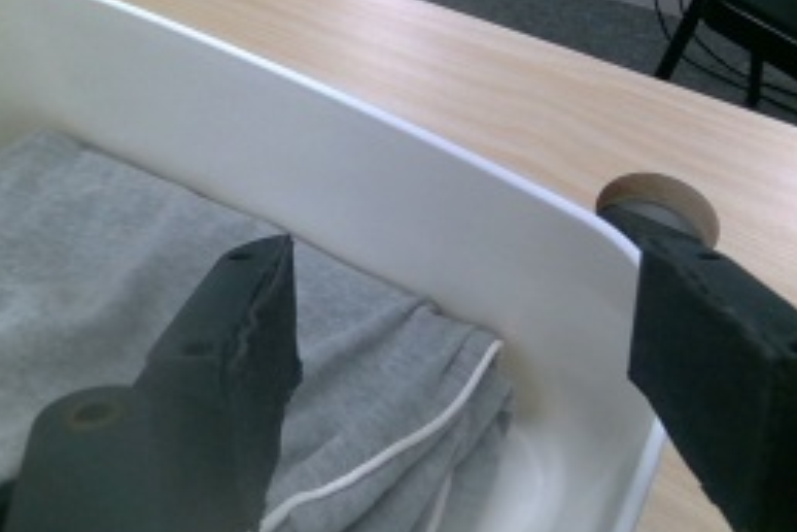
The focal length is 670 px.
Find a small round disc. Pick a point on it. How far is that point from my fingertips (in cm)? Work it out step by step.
Where the fingertips would meet: pixel (459, 282), depth ≈ 11.2 cm
Small round disc: pixel (659, 202), depth ≈ 29.7 cm
Forward = object depth - fingertip depth = 29.7 - 11.2 = 18.5 cm
Right of the fingertips ≈ 10.3 cm
Down from the fingertips ≈ -2.4 cm
Straight-line distance = sqrt(forward^2 + right^2 + down^2) = sqrt(18.5^2 + 10.3^2 + (-2.4)^2) = 21.3 cm
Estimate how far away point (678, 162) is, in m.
0.30
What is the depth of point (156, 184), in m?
0.25
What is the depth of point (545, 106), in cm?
31.8
